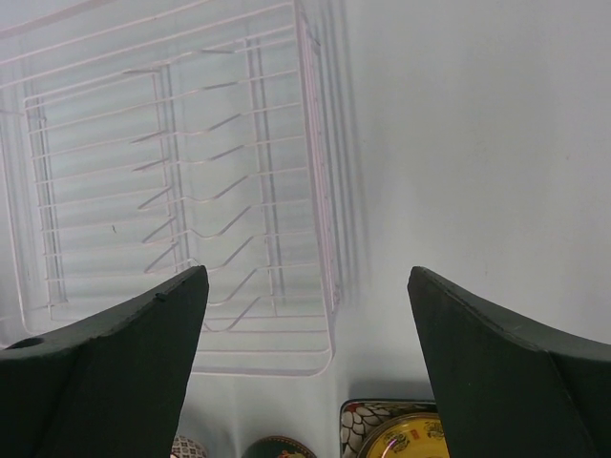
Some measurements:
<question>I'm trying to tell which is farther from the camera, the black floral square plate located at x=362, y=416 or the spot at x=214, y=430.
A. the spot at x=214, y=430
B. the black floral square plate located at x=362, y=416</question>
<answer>A.</answer>
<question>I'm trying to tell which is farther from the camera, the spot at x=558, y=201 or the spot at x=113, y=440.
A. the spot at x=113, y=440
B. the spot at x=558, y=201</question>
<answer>B.</answer>
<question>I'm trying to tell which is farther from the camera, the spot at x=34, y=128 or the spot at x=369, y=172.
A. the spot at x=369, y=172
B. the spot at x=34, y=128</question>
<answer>B.</answer>
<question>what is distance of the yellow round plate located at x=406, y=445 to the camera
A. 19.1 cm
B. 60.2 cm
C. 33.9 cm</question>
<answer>C.</answer>
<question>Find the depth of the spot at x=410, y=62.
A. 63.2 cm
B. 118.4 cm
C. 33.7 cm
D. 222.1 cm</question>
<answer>C.</answer>
